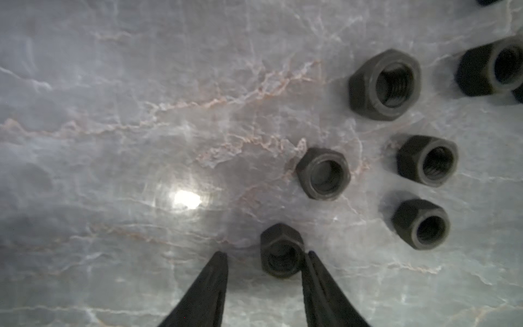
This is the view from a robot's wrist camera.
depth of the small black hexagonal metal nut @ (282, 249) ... 9 centimetres
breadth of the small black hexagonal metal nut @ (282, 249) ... 2 centimetres
